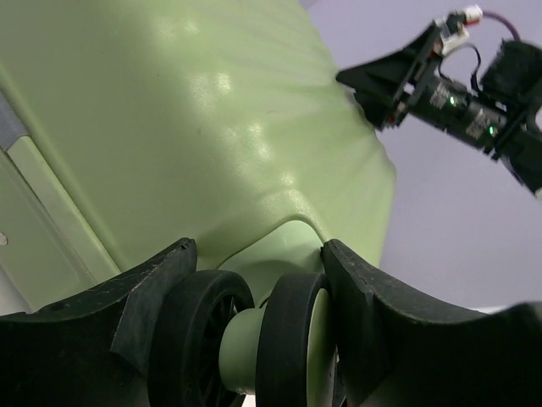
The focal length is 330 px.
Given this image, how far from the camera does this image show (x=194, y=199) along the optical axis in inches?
6.21

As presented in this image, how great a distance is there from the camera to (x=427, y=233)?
2.594 ft

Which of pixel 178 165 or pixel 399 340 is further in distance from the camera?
pixel 178 165

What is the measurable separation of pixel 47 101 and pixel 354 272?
18.2 cm

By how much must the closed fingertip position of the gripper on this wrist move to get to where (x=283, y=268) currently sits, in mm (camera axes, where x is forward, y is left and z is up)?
(-4, -10, -9)

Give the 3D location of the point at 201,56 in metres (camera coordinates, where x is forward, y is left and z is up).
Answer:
(0.169, 0.038, 0.080)

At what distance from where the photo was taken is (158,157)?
162 mm

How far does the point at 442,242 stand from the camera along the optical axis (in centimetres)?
77.7

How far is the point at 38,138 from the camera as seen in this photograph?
0.575ft

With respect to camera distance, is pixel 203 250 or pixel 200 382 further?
pixel 203 250

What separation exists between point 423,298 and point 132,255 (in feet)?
0.461

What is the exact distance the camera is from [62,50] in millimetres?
167

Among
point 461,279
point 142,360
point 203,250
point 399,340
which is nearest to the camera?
point 399,340

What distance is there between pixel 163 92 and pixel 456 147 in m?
0.759

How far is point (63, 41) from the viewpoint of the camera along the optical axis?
16.6cm

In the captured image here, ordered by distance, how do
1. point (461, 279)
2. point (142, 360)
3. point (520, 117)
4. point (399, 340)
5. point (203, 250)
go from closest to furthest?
point (399, 340), point (142, 360), point (203, 250), point (520, 117), point (461, 279)

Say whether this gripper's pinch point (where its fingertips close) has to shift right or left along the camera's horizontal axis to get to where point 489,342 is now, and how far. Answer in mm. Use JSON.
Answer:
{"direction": "right", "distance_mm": 34}

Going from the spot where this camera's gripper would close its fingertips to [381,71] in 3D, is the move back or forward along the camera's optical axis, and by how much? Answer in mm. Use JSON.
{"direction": "forward", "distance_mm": 235}

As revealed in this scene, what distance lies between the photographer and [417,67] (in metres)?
0.376

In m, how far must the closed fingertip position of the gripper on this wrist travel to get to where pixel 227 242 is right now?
0.016

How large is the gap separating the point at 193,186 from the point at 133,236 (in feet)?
0.143

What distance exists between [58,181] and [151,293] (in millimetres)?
120

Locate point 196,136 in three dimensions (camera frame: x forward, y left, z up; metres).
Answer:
(0.156, 0.037, 0.036)

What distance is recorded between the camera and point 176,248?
12.9cm

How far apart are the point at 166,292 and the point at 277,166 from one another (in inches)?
3.39

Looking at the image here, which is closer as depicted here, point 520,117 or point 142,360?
point 142,360

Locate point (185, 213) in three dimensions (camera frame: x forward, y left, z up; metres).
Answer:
(0.160, 0.044, -0.001)
